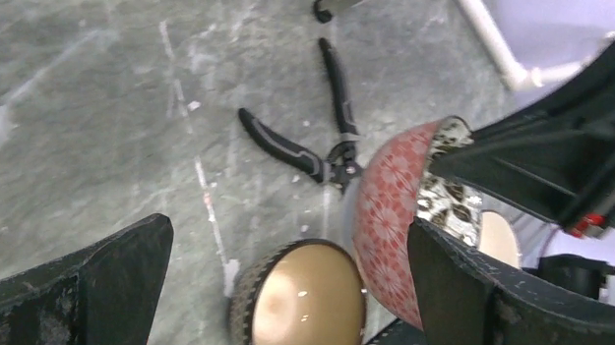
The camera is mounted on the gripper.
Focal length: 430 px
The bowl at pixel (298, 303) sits 217 millimetres from the gripper's fingertips.
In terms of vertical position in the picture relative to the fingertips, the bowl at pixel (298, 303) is further down.
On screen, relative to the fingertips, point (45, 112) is higher.
